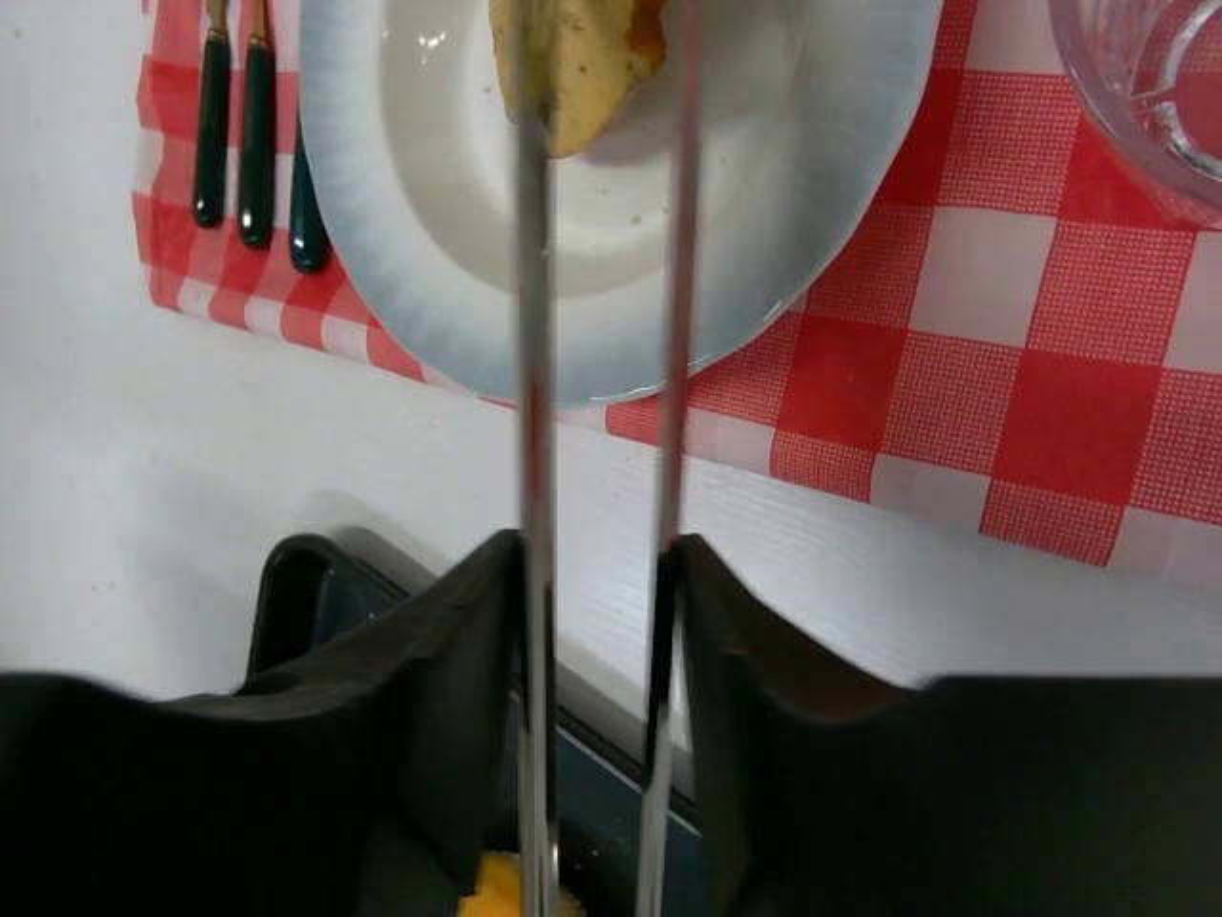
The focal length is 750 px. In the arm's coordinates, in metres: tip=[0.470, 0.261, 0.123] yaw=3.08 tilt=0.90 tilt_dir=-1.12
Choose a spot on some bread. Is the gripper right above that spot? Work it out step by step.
Bread: pixel (613, 42)
Where the gripper would land: (779, 484)
Gap right in the image ≈ -0.030 m
Gap up in the image ≈ 0.120 m
Image right, in the arm's axes = (cos(yaw), sin(yaw)) = (cos(3.08), sin(3.08)) = (-0.998, 0.062)
Image up, in the arm's axes = (-sin(yaw), cos(yaw)) = (-0.062, -0.998)
Move = gap right × image right + gap up × image up = -0.030 × (-0.998, 0.062) + 0.120 × (-0.062, -0.998) = (0.022, -0.122) m
New position = tip + move = (0.470, 0.261) + (0.022, -0.122) = (0.492, 0.139) m
Distance to move = √(0.022² + (-0.122)²) = 0.124 m
Lined up (within 0.02 m)? 0.124 ≥ 0.02, so no
